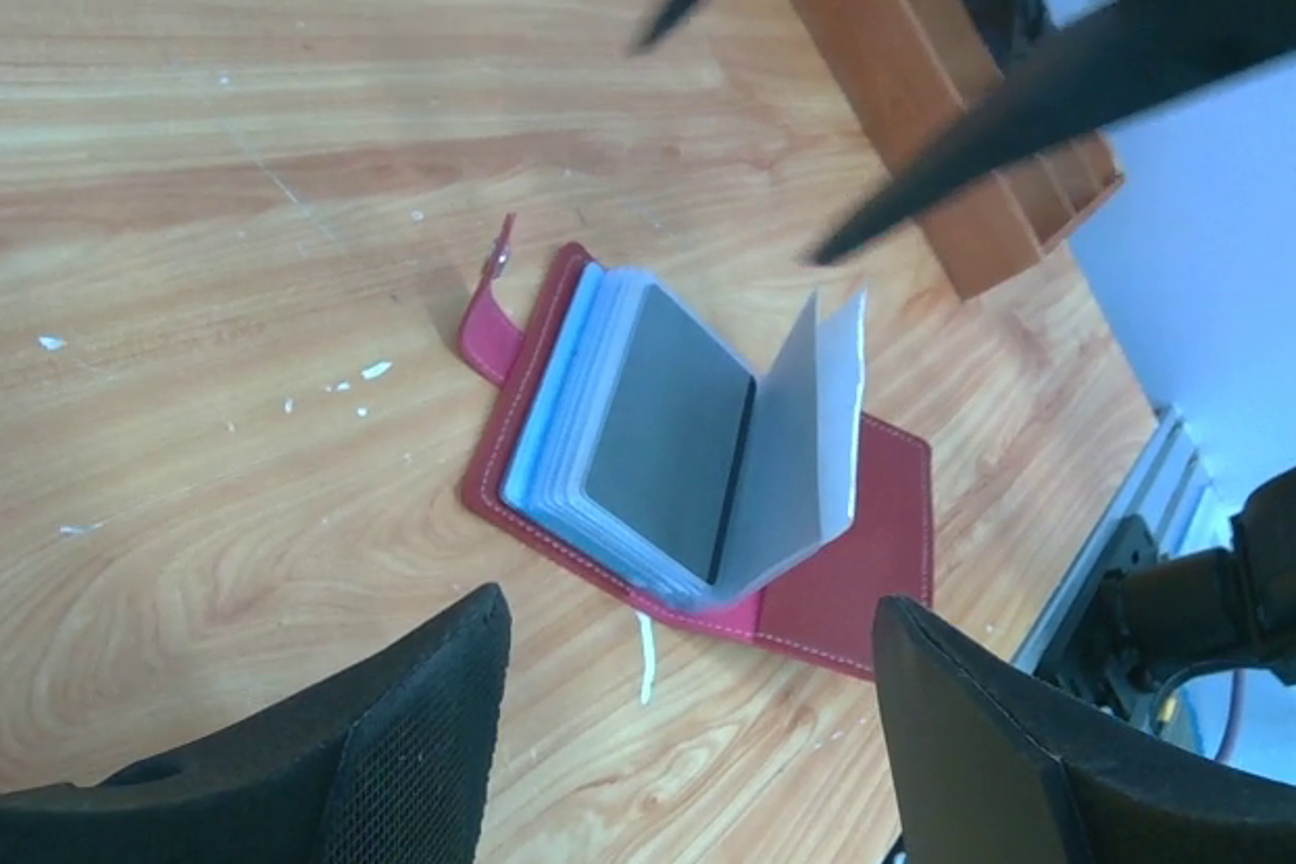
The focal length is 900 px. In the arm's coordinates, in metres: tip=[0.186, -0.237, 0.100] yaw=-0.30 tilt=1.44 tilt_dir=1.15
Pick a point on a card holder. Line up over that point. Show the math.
Card holder: pixel (801, 617)
Spot straight below the gripper: (430, 724)
Gap right in the picture ≈ 0.105 m
Gap up in the picture ≈ 0.050 m
Picture right, in the arm's axes = (cos(yaw), sin(yaw)) = (cos(-0.30), sin(-0.30)) = (0.955, -0.296)
Picture up, in the arm's axes = (-sin(yaw), cos(yaw)) = (0.296, 0.955)
Move = gap right × picture right + gap up × picture up = 0.105 × (0.955, -0.296) + 0.050 × (0.296, 0.955) = (0.115, 0.017) m
Goal = tip + move = (0.186, -0.237) + (0.115, 0.017) = (0.301, -0.220) m
Distance to move = √(0.115² + 0.017²) = 0.116 m
Lined up before moving (within 0.02 m)? 0.116 ≥ 0.02, so no
